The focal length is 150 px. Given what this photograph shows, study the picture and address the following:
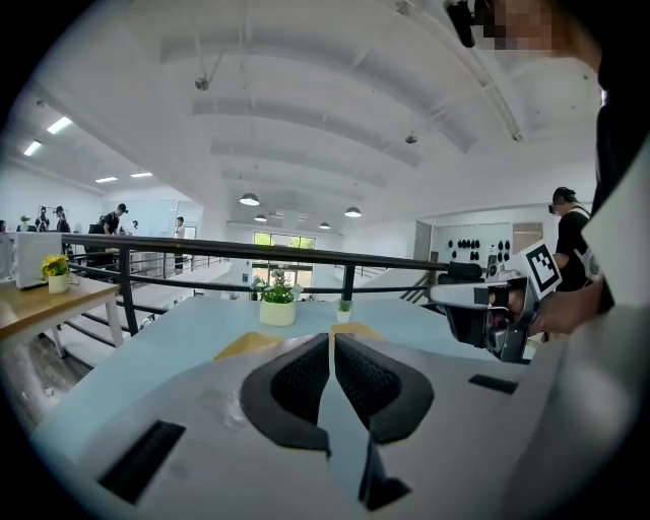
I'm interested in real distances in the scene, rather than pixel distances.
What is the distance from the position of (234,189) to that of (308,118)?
392.0 centimetres

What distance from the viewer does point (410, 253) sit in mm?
4249

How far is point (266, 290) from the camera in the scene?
493 millimetres

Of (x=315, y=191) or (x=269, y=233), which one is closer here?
(x=315, y=191)

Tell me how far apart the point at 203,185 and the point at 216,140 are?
49.76 inches

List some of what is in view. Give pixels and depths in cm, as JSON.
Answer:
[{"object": "container", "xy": [248, 343], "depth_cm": 32.7}]

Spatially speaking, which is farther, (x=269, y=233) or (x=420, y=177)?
(x=269, y=233)

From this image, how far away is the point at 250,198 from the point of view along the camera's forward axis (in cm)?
358.5

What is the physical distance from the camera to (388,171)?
409.4cm

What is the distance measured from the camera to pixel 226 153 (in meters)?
3.364

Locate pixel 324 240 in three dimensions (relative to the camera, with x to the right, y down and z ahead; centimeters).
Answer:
(-8.2, -82.1, 710.9)

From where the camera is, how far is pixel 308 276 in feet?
24.755

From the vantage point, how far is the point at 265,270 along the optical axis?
6.848m

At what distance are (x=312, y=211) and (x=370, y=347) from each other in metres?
6.892

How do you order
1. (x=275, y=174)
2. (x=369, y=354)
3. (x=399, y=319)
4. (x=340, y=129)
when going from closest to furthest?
1. (x=369, y=354)
2. (x=399, y=319)
3. (x=340, y=129)
4. (x=275, y=174)

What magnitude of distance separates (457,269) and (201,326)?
180.4 centimetres

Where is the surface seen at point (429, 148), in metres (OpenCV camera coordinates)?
(2.464, -2.619, 2.814)

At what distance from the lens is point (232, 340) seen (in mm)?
348
